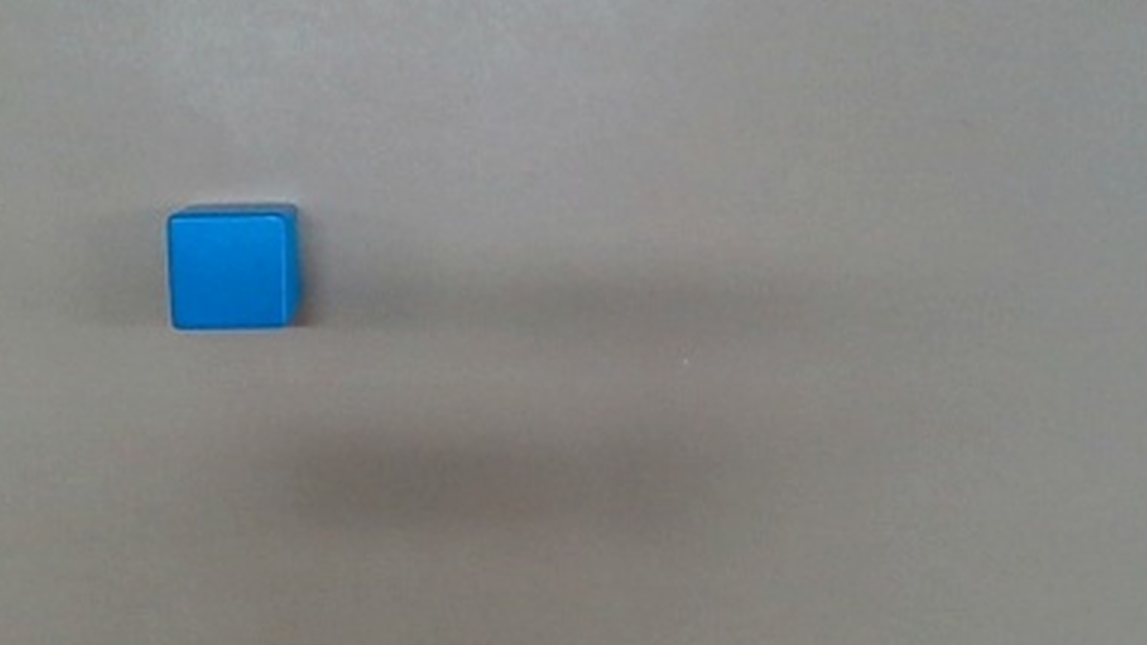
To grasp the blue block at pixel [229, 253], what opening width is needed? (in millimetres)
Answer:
Side to side, the width of the blue block at pixel [229, 253] is about 55 millimetres.
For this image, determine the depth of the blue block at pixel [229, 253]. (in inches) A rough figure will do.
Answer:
The camera sees the blue block at pixel [229, 253] at a depth of 19 inches.
